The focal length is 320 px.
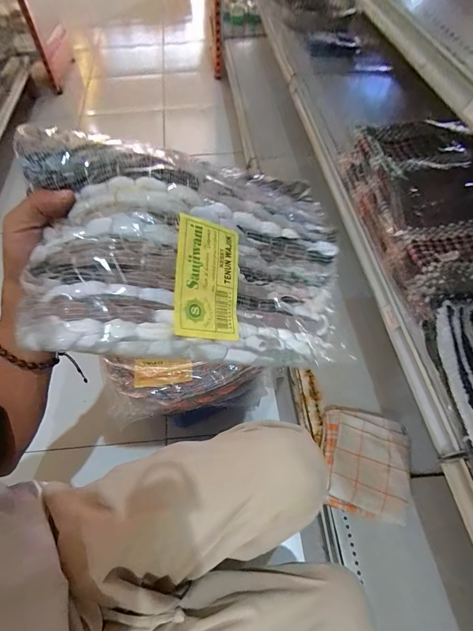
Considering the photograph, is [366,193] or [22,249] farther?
[366,193]

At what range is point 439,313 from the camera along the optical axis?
17.23 inches

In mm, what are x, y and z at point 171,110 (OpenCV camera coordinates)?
(-341, -1004, 1742)

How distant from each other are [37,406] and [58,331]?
7.75 inches

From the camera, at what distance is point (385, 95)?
100.7cm

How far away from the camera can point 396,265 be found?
51.6 cm

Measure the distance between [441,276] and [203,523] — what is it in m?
0.423

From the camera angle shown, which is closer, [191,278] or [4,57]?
[191,278]

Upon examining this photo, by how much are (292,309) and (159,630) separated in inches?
14.60

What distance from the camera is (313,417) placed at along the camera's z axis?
2.032ft

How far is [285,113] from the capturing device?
163.1 cm

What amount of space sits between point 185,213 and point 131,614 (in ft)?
1.396

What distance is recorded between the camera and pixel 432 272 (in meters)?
0.458

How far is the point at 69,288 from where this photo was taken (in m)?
0.241

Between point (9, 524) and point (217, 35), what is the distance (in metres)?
1.992

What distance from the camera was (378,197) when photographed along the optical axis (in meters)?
0.577

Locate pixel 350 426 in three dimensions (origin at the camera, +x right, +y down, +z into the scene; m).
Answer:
(0.208, 0.210, 0.585)

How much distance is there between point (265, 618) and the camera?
1.017ft

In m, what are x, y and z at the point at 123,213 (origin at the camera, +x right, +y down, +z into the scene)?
(-0.089, -0.076, 0.256)

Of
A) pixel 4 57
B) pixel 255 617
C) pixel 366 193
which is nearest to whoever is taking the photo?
pixel 255 617

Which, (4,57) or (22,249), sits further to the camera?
(4,57)

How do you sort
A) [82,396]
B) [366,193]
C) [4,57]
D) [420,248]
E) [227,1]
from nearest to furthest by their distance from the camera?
[420,248], [366,193], [82,396], [4,57], [227,1]

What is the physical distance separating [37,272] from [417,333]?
0.468 meters
